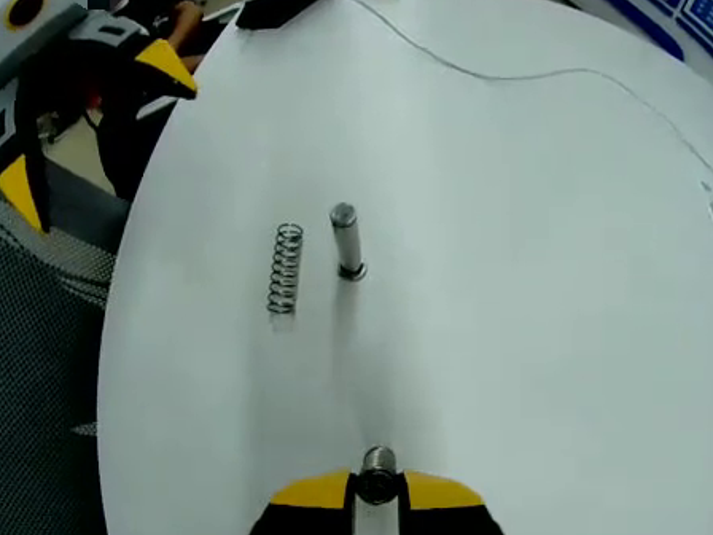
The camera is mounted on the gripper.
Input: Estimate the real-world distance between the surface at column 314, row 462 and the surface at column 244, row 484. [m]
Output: Straight line: 0.044 m.
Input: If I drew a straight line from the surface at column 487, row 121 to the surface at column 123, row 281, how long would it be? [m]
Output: 0.308 m or so.
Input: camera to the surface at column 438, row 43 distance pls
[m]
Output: 0.304 m.
